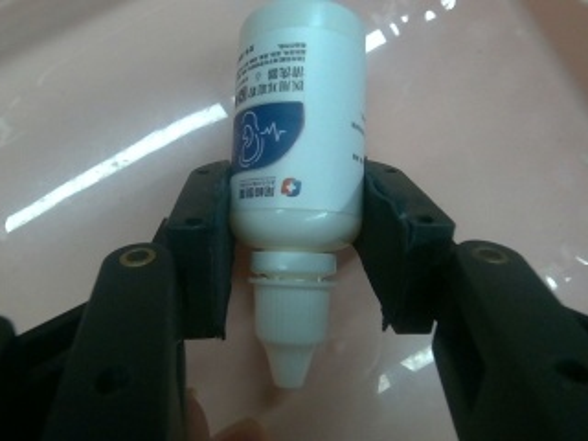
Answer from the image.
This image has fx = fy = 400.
Distance of the spot at pixel (388, 24) from the lens in m? Leave out the unit. 0.117
How far are the spot at pixel (296, 269) and the spot at pixel (289, 160) from each other in m? Leave out the unit. 0.021
So how far away from us is the spot at pixel (140, 118) in this picture in m? Leave out the unit. 0.108
From where this photo was taken, how far away is the spot at pixel (412, 35) in m? Leave out the unit. 0.117
Next, the distance between the spot at pixel (140, 118) and the spot at pixel (438, 421). [m] Leave out the unit. 0.115
How far do you reckon the spot at pixel (412, 35) is from the spot at pixel (388, 24) in m? Leave out the unit. 0.008
